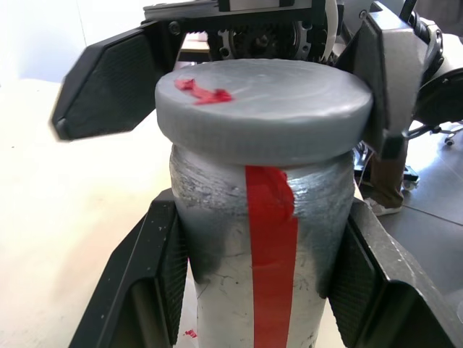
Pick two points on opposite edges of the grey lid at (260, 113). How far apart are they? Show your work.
Real span ≈ 4.5 cm
Edge pixels: (157, 113), (369, 113)
Span in the image = 369 − 157 = 212 px
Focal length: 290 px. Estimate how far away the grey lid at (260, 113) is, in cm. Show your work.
Distance from the camera = focal length × real span / span in the image = 290 × 4.5 / 212 = 6.2 cm
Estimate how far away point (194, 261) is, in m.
0.077
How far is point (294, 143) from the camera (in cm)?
5.3
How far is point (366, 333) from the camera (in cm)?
6.2
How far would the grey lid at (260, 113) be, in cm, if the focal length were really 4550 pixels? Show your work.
Distance from the camera = focal length × real span / span in the image = 4550 × 4.5 / 212 = 96.6 cm
